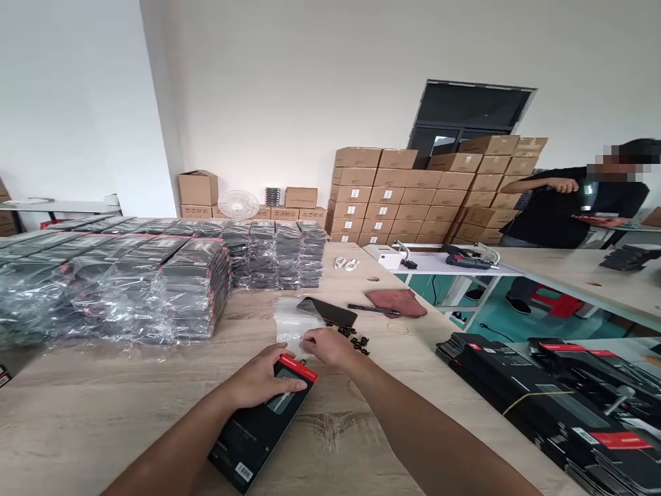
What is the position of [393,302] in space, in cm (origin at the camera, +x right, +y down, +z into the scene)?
(18.6, 22.6, 74.0)

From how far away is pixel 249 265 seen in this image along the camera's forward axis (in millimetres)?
652

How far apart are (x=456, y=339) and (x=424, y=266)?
70.4 centimetres

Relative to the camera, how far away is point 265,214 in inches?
89.33

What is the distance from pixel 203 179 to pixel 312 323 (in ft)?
7.409

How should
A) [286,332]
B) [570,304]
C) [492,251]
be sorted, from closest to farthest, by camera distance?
[286,332] < [492,251] < [570,304]

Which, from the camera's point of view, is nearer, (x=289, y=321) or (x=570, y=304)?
(x=289, y=321)

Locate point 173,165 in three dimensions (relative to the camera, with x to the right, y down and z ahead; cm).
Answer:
(-149.1, -104.8, 182.2)

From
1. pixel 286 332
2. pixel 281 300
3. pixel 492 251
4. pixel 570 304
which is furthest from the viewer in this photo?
pixel 570 304

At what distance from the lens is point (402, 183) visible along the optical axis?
2.446 metres

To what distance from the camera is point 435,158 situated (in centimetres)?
285.1

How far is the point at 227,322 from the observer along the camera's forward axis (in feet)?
1.774

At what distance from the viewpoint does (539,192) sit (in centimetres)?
168.1

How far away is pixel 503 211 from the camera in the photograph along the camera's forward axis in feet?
8.890

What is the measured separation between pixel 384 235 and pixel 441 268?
5.287 feet

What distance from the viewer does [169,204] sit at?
193.0 cm

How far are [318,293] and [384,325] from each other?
21.8 cm

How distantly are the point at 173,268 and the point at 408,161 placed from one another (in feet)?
8.323

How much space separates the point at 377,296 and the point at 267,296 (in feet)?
1.165

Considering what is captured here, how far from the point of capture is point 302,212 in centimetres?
245.5

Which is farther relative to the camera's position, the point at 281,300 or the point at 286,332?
the point at 281,300

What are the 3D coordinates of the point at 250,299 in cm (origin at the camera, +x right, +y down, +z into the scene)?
(-25.1, 21.4, 65.2)

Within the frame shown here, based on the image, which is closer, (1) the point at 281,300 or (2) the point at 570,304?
(1) the point at 281,300
